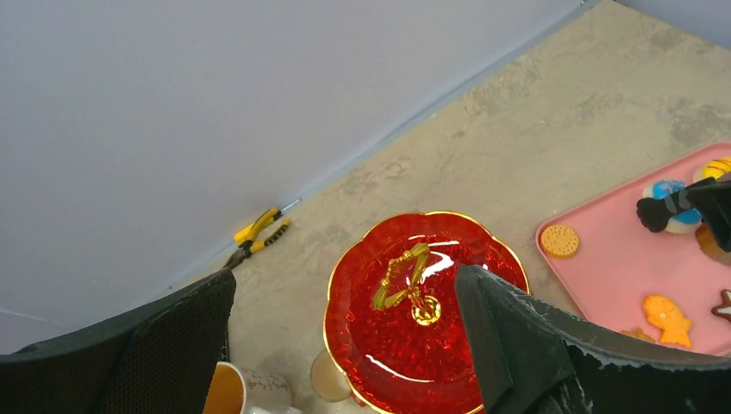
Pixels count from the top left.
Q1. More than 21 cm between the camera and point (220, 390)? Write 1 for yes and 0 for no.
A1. 1

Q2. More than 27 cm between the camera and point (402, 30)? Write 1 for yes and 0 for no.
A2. 1

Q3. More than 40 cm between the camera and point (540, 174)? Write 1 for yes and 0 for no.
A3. 1

